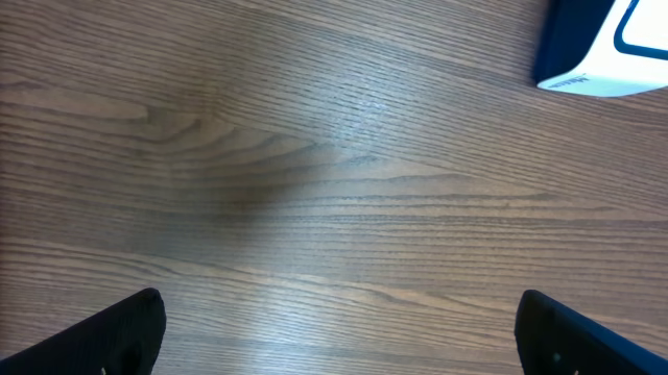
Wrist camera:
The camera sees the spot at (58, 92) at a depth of 24.9 cm.
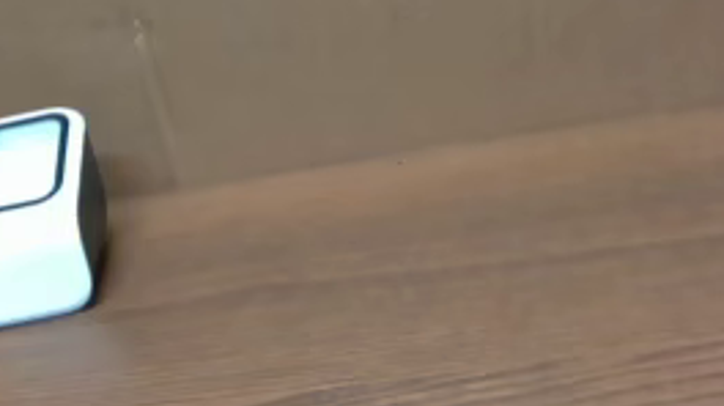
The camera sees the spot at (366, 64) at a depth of 60.8 cm.
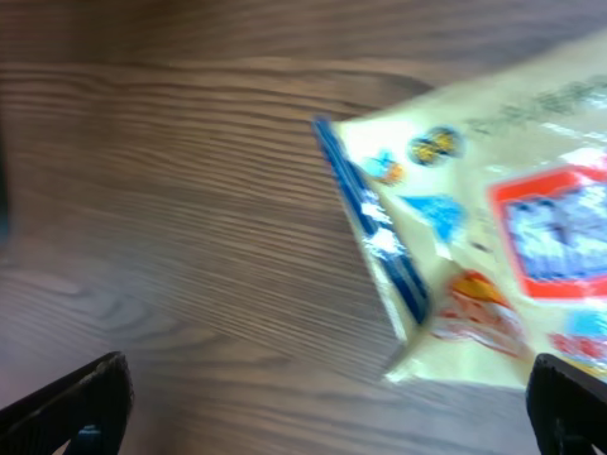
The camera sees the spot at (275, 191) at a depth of 22.3 cm.
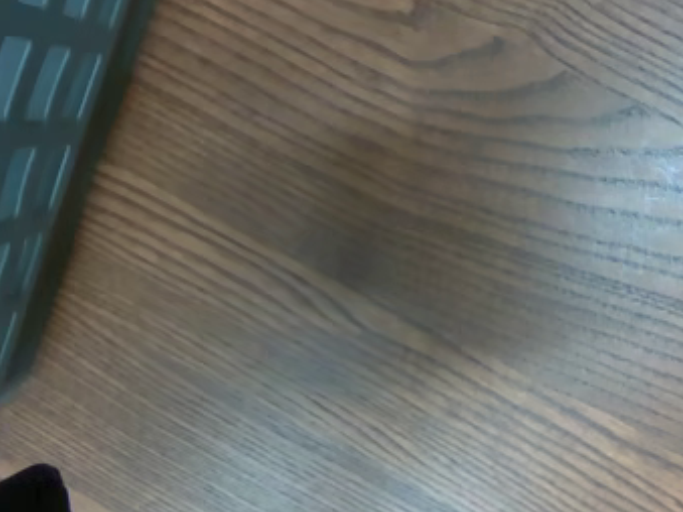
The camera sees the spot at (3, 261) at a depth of 24.8 cm.
